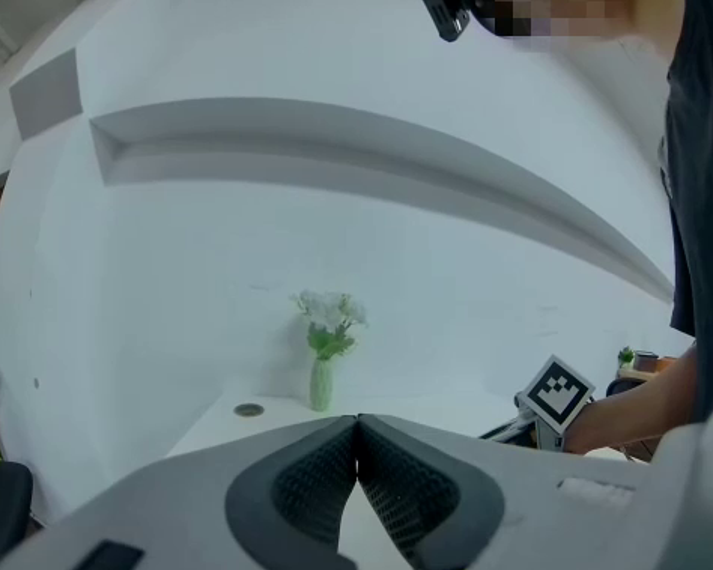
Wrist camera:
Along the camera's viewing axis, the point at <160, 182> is 21.1 inches out.
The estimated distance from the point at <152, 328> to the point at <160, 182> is 17.1 inches.
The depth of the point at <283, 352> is 22.6 inches.
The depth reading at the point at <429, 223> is 26.8 inches.
